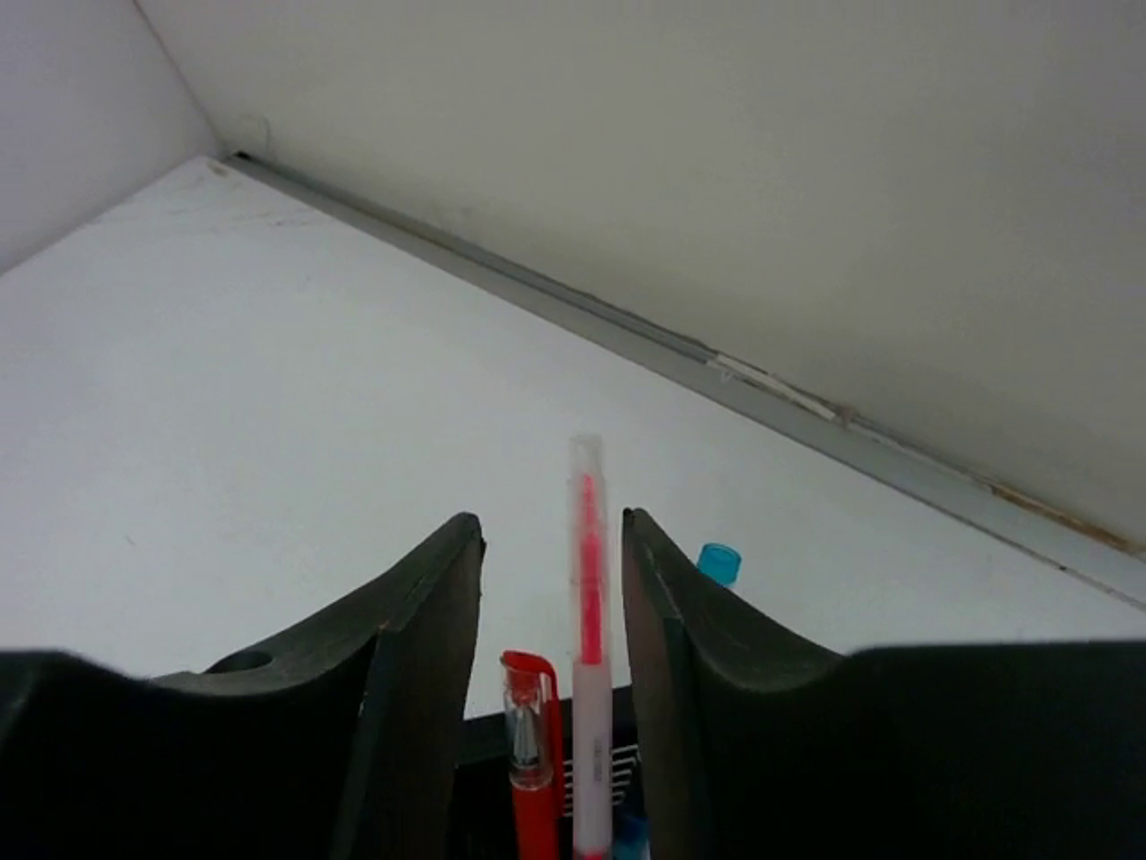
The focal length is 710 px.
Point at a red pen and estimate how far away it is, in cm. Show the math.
Pixel: (530, 679)
Endpoints: (510, 756), (563, 752)
Span in pixels = √((563 - 510)² + (756 - 752)²) = 53 px
Physical span ≈ 1.3 cm
Depth = focal length × physical span / span in pixels = 710 × 1.3 / 53 = 17.4 cm
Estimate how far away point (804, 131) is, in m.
0.290
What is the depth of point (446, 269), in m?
0.522
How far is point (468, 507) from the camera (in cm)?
38.7
